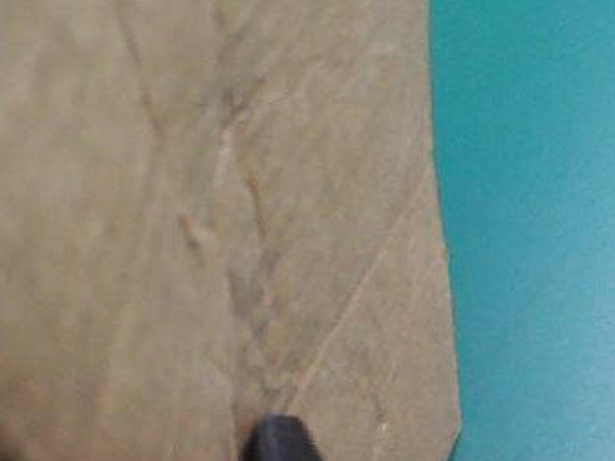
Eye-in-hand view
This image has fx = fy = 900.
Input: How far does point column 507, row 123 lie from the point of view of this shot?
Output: The estimated depth of point column 507, row 123 from the camera is 23.7 centimeters.
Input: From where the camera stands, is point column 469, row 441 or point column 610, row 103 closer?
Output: Between point column 469, row 441 and point column 610, row 103, the one that comes first in depth is point column 469, row 441.
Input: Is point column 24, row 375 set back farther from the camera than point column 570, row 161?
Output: nope
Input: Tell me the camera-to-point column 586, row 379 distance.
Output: The distance from the camera to point column 586, row 379 is 20.1 centimeters.
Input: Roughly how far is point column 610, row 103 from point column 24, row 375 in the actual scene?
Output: A straight line from point column 610, row 103 to point column 24, row 375 would be 19.7 centimeters long.
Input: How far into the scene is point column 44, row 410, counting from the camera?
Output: From the lens, point column 44, row 410 is about 6.5 centimeters away.
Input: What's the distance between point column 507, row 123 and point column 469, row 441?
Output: The actual distance between point column 507, row 123 and point column 469, row 441 is close to 8.3 centimeters.
